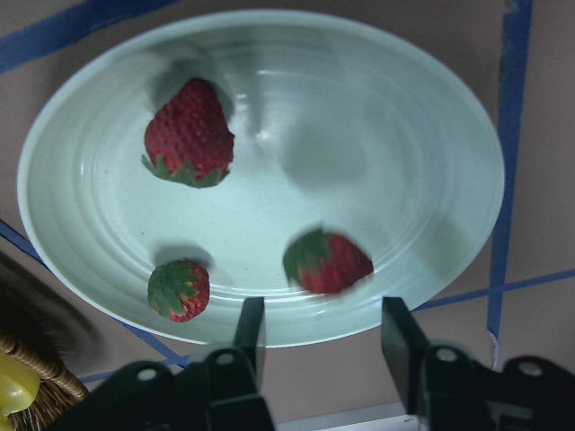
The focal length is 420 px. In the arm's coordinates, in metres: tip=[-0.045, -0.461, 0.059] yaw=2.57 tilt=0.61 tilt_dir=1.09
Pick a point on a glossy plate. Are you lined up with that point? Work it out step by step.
Glossy plate: at (431, 117)
Where the gripper would land if lowered straight down: (312, 210)
Error right in the picture ≈ 0.042 m
Error up in the picture ≈ 0.055 m
Picture right, in the arm's axes = (cos(yaw), sin(yaw)) = (cos(2.57), sin(2.57)) = (-0.841, 0.541)
Picture up, in the arm's axes = (-sin(yaw), cos(yaw)) = (-0.541, -0.841)
Move = error right * picture right + error up * picture up = 0.042 * (-0.841, 0.541) + 0.055 * (-0.541, -0.841) = (-0.065, -0.024) m
Goal = tip + move = (-0.045, -0.461) + (-0.065, -0.024) = (-0.110, -0.485) m
Length of the move = sqrt((-0.065)^2 + (-0.024)^2) = 0.069 m
Lined up (within 0.02 m)? 0.069 >= 0.02, so no
